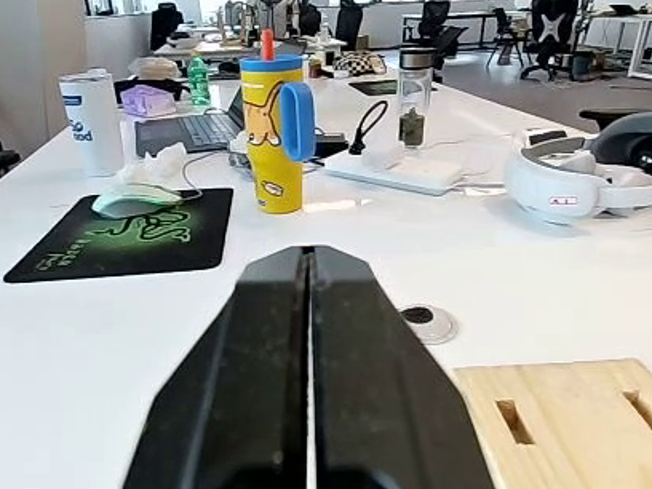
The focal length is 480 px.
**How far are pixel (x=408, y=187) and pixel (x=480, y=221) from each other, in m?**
0.147 m

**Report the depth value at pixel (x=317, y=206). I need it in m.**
0.710 m

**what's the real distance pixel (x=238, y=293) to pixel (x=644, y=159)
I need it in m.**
0.821 m

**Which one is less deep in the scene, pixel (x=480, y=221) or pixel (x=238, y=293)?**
pixel (x=238, y=293)

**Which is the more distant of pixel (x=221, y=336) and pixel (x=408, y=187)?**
pixel (x=408, y=187)

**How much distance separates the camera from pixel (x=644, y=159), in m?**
0.728 m

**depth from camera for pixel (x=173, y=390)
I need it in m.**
0.061 m

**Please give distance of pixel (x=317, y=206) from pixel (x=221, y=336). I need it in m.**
0.647 m

